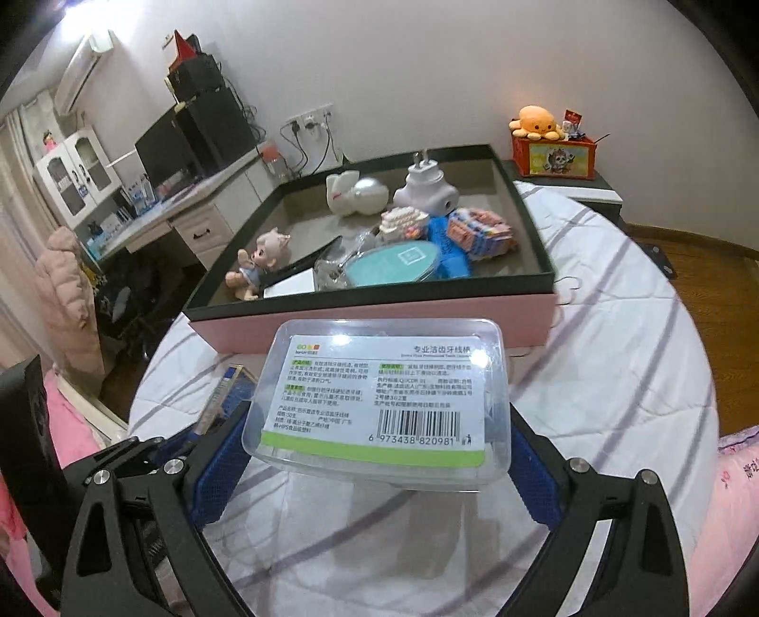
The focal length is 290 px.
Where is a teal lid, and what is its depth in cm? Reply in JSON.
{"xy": [407, 262], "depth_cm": 19.7}
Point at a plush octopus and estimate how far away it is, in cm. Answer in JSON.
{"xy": [536, 123], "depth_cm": 72.4}
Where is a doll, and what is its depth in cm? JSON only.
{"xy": [270, 245], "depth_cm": 26.2}
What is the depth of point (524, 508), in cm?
11.0
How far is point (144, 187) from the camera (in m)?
1.420
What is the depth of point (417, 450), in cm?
7.8
